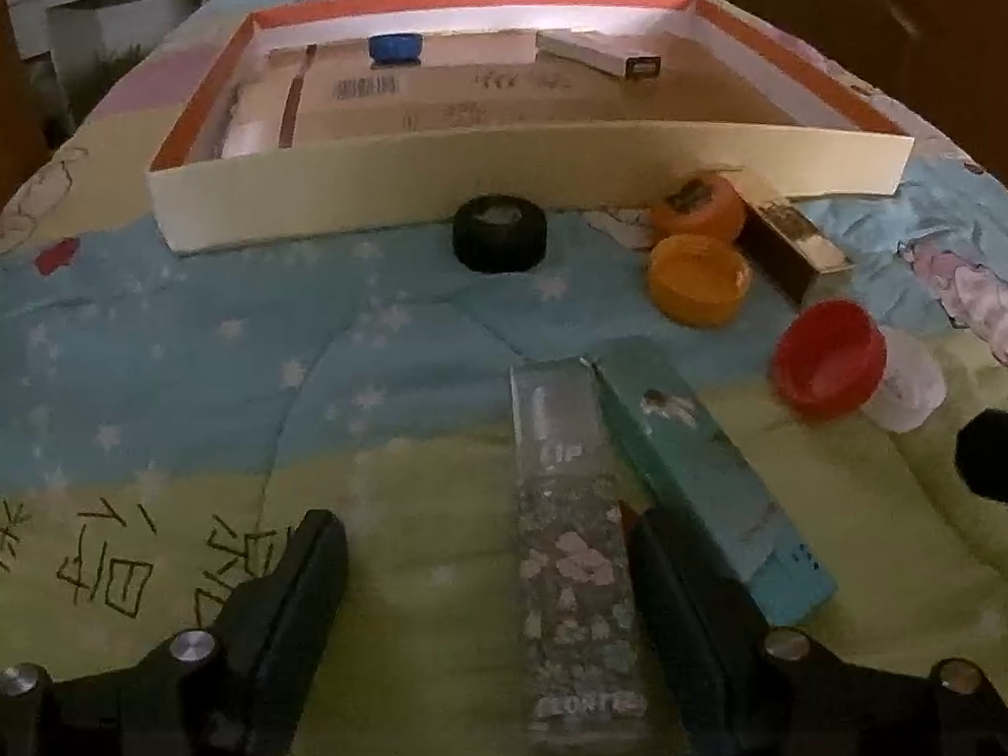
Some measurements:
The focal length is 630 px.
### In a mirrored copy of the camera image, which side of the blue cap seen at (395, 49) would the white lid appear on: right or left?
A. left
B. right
A.

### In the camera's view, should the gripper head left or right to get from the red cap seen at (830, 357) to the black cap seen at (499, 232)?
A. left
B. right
A.

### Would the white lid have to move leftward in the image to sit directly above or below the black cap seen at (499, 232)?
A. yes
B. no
A.

